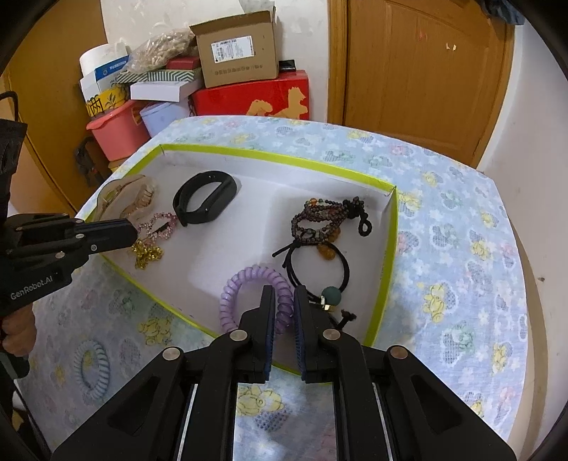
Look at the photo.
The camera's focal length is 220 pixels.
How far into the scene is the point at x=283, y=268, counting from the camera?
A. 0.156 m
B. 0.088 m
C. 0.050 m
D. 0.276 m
A
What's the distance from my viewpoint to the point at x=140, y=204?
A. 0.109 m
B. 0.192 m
B
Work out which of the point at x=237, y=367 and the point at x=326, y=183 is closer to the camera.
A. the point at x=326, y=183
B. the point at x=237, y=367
B
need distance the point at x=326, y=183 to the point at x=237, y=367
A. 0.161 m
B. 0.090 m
A
